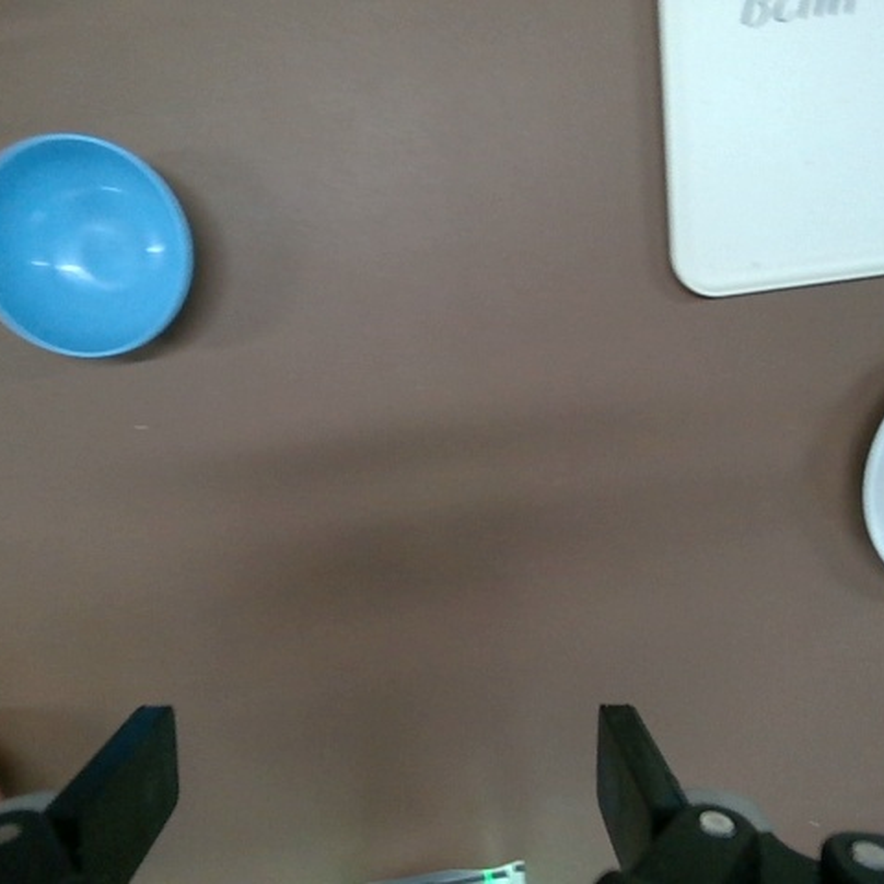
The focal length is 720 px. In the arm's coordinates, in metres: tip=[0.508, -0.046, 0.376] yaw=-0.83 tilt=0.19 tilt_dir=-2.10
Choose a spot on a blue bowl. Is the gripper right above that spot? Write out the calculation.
Blue bowl: pixel (74, 231)
Where the gripper would land: (391, 396)
Offset right in the picture ≈ -0.209 m
Offset up in the picture ≈ 0.122 m
Picture right, in the arm's axes = (cos(yaw), sin(yaw)) = (cos(-0.83), sin(-0.83)) = (0.675, -0.738)
Picture up, in the arm's axes = (-sin(yaw), cos(yaw)) = (0.738, 0.675)
Move = offset right * picture right + offset up * picture up = -0.209 * (0.675, -0.738) + 0.122 * (0.738, 0.675) = (-0.051, 0.237) m
New position = tip + move = (0.508, -0.046) + (-0.051, 0.237) = (0.457, 0.191) m
Distance to move = sqrt((-0.051)^2 + 0.237^2) = 0.242 m
Lined up (within 0.02 m)? 0.242 >= 0.02, so no
